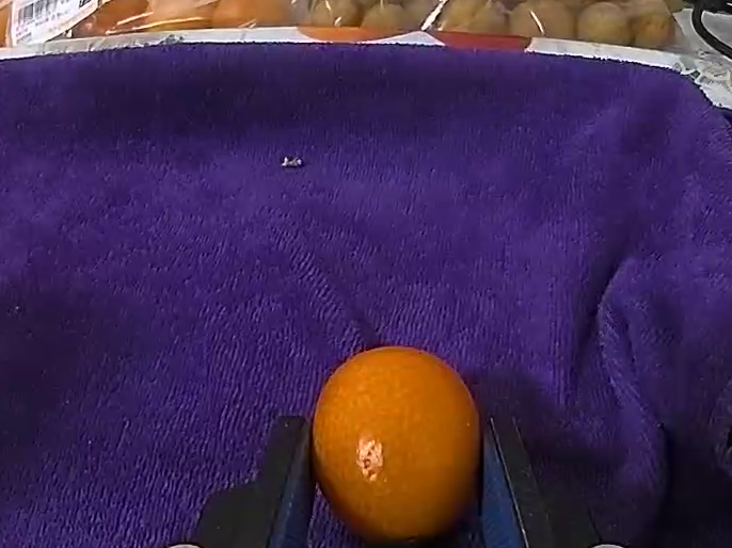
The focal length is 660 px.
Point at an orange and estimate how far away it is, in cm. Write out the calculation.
Pixel: (397, 417)
Endpoints: (313, 444), (478, 444)
Apparent size = 478 - 313 = 165 px
True size ~ 2.9 cm
Distance = focal length * true size / apparent size = 660 * 2.9 / 165 = 11.6 cm
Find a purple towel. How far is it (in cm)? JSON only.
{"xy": [42, 296], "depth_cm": 17.0}
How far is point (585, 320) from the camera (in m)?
0.154
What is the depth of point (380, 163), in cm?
19.6
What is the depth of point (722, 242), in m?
0.137
